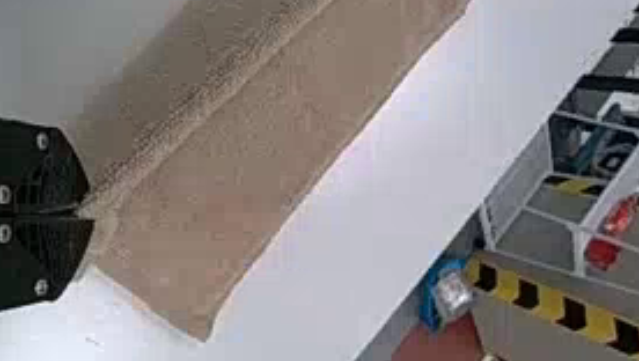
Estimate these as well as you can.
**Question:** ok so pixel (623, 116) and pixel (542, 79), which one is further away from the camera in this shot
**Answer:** Of pixel (623, 116) and pixel (542, 79), the camera is farther from pixel (623, 116).

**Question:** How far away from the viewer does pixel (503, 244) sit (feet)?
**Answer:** Relative to the camera, pixel (503, 244) sits at a depth of 7.9 feet.

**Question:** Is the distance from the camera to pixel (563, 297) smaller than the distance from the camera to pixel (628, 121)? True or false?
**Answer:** true

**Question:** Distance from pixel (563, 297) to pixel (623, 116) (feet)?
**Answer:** The direct distance between pixel (623, 116) and pixel (563, 297) works out to 4.1 feet.

